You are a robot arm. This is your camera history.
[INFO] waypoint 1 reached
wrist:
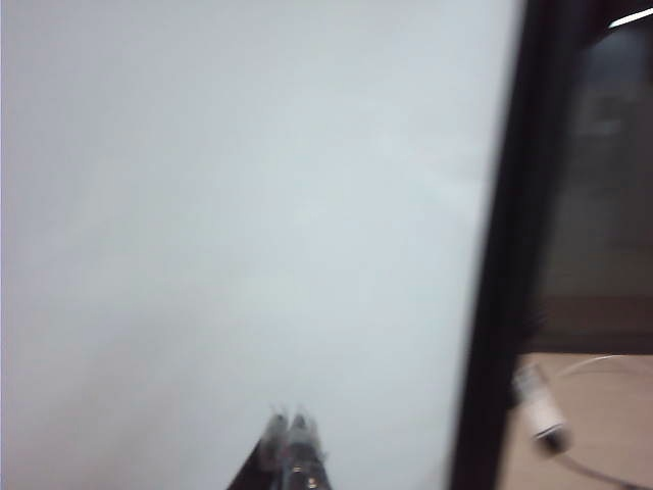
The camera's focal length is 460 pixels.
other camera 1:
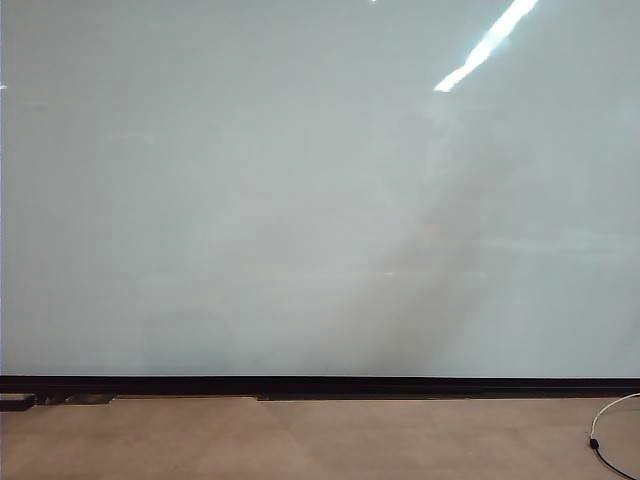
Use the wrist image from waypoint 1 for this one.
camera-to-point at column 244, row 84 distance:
295 mm.
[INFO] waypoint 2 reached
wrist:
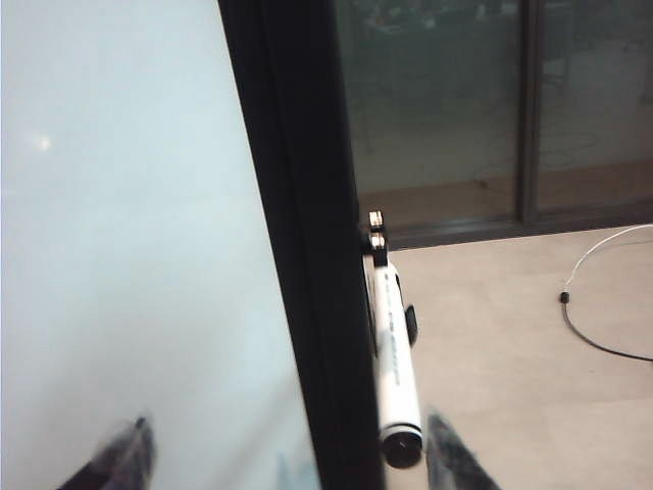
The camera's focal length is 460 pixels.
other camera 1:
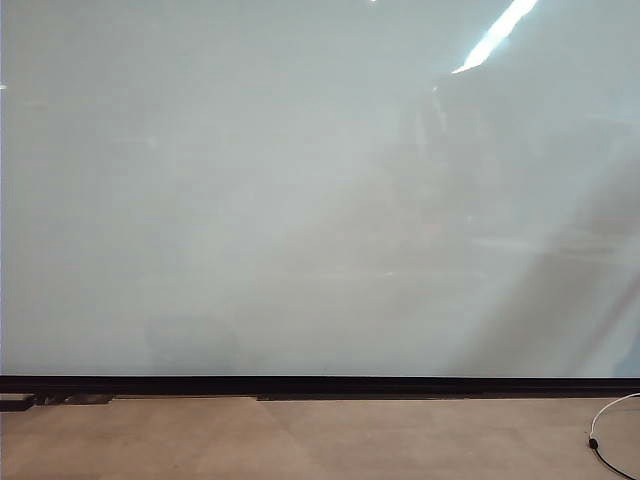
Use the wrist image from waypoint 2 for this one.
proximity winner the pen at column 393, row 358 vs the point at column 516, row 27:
The pen at column 393, row 358.
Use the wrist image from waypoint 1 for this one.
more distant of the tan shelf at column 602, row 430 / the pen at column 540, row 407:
The tan shelf.
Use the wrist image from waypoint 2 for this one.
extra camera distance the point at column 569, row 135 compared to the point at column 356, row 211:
1611 mm.
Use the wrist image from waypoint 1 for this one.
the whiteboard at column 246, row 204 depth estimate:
316 mm.
